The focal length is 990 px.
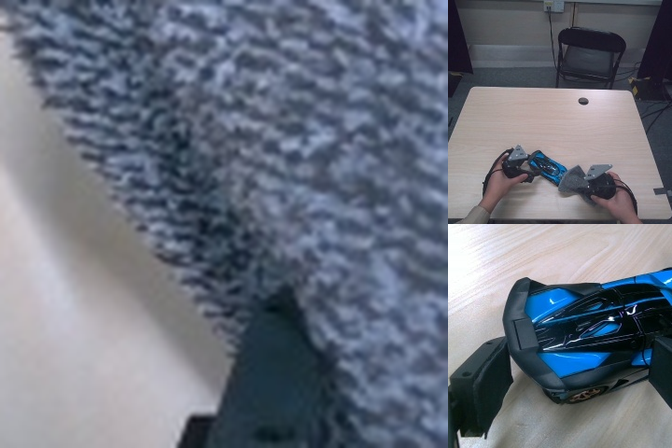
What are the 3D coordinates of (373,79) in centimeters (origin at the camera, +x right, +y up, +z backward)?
(1.3, 1.3, -8.8)

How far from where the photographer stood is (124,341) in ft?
0.414

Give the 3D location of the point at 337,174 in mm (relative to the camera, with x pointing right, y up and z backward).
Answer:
(10, 4, -86)

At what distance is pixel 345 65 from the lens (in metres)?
0.089

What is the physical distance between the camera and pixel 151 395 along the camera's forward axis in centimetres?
12.2

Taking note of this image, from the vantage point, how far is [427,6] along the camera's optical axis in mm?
90

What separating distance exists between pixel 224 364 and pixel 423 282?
3.7 centimetres

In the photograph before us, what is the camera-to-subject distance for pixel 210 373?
0.114 meters

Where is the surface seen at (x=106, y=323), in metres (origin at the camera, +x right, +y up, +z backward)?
(-0.014, -0.013, -0.129)

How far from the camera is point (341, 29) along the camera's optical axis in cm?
9.0

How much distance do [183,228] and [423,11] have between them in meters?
0.032

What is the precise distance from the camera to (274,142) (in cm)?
8.9

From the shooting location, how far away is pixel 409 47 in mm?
88

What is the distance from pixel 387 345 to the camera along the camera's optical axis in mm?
80
